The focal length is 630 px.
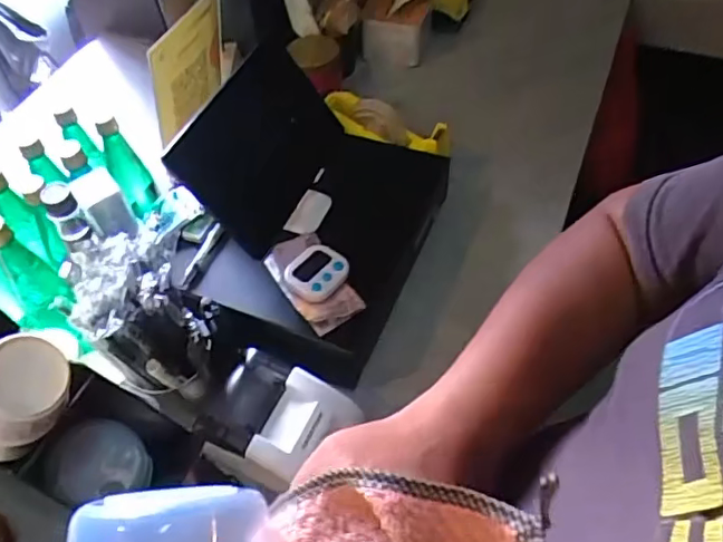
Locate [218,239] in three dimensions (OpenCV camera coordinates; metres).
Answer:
(-0.179, -0.040, 0.773)

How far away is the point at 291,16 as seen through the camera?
41.03 inches

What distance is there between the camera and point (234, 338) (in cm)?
70.3

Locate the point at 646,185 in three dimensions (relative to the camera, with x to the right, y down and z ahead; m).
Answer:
(0.198, -0.060, 0.455)

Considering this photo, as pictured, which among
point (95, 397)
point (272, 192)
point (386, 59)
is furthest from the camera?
point (386, 59)

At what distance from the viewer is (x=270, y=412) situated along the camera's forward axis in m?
0.677

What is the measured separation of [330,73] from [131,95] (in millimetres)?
442

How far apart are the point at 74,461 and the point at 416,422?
1.189 feet

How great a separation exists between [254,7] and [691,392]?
0.906 m

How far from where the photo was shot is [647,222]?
430mm

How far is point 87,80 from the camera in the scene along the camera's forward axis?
1260mm

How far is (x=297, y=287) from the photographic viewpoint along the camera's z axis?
711mm

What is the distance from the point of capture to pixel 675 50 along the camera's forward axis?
1289mm

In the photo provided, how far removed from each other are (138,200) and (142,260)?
24.5 centimetres

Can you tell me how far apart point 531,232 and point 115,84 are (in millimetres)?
843

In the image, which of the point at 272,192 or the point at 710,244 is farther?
the point at 272,192

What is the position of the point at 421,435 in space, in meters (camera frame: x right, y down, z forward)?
(0.032, 0.088, 0.341)

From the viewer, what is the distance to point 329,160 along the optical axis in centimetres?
80.6

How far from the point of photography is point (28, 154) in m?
0.754

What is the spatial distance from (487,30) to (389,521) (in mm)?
1139

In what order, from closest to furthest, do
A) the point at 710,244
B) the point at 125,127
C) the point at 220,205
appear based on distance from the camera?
the point at 710,244 → the point at 220,205 → the point at 125,127

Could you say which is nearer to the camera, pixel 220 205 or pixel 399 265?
pixel 220 205

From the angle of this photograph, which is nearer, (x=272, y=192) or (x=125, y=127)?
(x=272, y=192)
